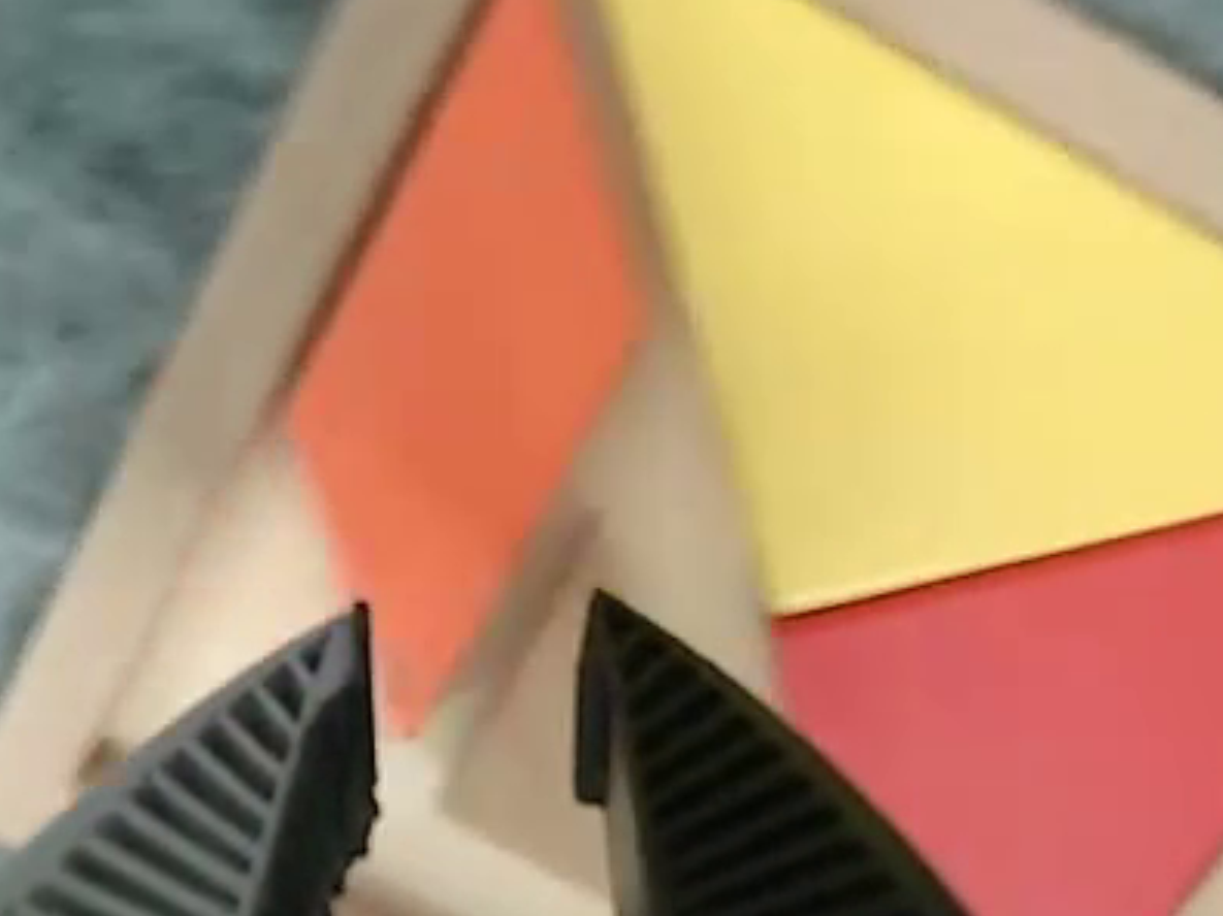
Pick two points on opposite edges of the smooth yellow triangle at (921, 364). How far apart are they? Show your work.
Real size ≈ 4.7 cm
Opposite edges: (777, 609), (1053, 143)
Size in pixels = √((1053 − 777)² + (609 − 143)²) = 542 px
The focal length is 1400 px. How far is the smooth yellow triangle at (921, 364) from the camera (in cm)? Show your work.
Distance from the camera = focal length × real size / size in pixels = 1400 × 4.7 / 542 = 12.1 cm
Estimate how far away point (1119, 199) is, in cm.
11.9
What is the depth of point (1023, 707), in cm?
12.9
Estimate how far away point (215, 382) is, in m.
0.131
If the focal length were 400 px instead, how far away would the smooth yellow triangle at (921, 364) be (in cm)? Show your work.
Distance from the camera = focal length × real size / size in pixels = 400 × 4.7 / 542 = 3.5 cm
